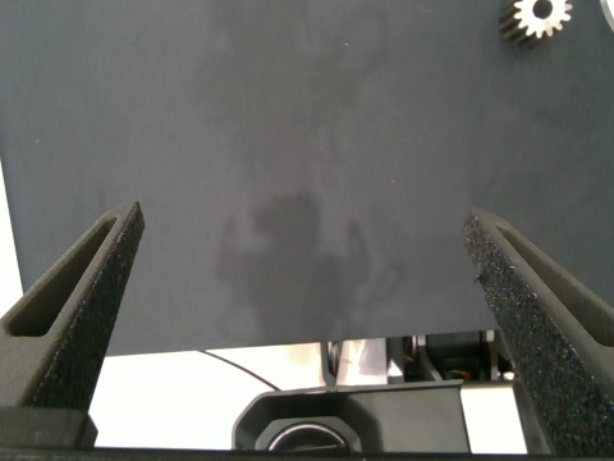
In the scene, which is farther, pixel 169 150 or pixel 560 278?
pixel 169 150

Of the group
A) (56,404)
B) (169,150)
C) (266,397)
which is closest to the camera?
(56,404)

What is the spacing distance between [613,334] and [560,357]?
13mm

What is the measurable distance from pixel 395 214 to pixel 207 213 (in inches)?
6.54

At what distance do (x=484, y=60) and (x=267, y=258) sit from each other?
0.817ft

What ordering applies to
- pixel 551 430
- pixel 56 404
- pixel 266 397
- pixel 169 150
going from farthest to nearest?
pixel 266 397
pixel 169 150
pixel 551 430
pixel 56 404

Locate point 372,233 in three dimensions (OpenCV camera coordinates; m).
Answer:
(0.057, 0.003, 0.374)

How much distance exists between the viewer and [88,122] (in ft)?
1.146

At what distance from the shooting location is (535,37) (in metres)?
0.340

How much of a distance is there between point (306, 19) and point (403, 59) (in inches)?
3.50

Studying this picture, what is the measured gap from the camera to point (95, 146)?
0.352m

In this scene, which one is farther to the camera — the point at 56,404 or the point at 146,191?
the point at 146,191

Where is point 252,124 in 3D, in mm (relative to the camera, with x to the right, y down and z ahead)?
(-48, -92, 358)

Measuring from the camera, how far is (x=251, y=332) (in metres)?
0.379

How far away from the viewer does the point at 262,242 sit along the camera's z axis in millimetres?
370

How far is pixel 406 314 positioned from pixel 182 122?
0.862 feet

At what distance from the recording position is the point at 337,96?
35.9cm

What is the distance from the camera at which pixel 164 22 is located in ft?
1.129

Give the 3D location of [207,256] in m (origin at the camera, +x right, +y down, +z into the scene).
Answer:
(-0.090, 0.024, 0.369)

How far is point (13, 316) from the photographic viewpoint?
0.243 feet

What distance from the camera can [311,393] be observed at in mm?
420

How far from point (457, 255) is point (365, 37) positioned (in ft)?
0.670
